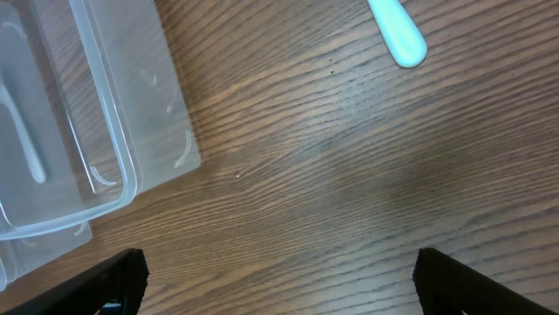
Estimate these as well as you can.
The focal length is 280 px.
Vertical direction from the gripper's centerline to the pale blue handle @ (403, 36) in wrist view:
up
fingertips to the white utensil @ (31, 157) (mm):
423
hand lateral shift for the pale blue handle @ (403, 36) (mm; count right as positive):
88
forward distance from the gripper tips along the approach axis to the pale blue handle @ (403, 36) (mm):
144
